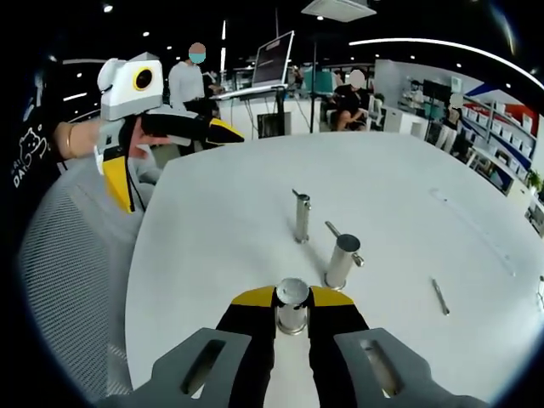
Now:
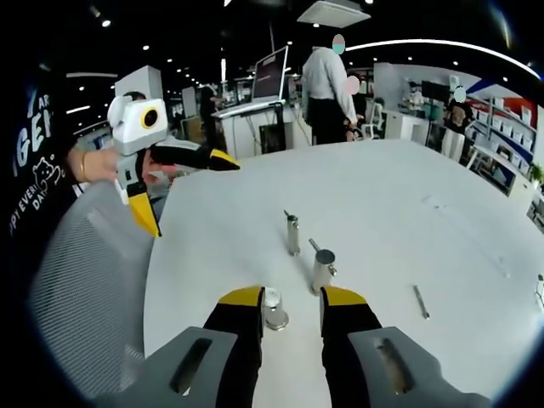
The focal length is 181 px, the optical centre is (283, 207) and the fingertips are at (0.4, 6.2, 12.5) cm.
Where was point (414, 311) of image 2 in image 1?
[434, 307]
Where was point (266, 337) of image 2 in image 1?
[278, 338]
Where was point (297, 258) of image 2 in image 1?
[306, 246]
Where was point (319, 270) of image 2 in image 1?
[339, 259]
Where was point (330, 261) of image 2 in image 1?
[354, 248]
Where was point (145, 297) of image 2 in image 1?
[129, 286]
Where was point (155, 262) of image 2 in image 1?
[141, 246]
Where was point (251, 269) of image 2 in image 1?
[252, 257]
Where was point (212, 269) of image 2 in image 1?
[206, 254]
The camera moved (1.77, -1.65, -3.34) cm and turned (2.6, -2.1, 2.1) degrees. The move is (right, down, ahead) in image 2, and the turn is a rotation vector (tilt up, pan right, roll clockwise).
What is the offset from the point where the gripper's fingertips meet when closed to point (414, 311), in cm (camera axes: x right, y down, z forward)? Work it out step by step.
In image 1: (434, 307)
Lens distortion: too large to triangulate
Depth ~ 14.7 cm
Right of the camera ~ 16.0 cm
Down from the camera ~ 12.7 cm
From the fingertips = (right, down, depth) - fingertips = (16.0, 12.7, 14.7) - (0.4, 6.2, 12.5) = (15.6, 6.5, 2.2) cm
Is that point where the fingertips would close? no
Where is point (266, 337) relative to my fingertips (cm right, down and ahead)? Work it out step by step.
In image 1: (278, 338)
Lens distortion: too large to triangulate
Depth ~ 15.4 cm
Right of the camera ~ -1.8 cm
Down from the camera ~ 13.7 cm
From the fingertips = (right, down, depth) - fingertips = (-1.8, 13.7, 15.4) - (0.4, 6.2, 12.5) = (-2.2, 7.5, 2.9) cm
Is that point where the fingertips would close? no
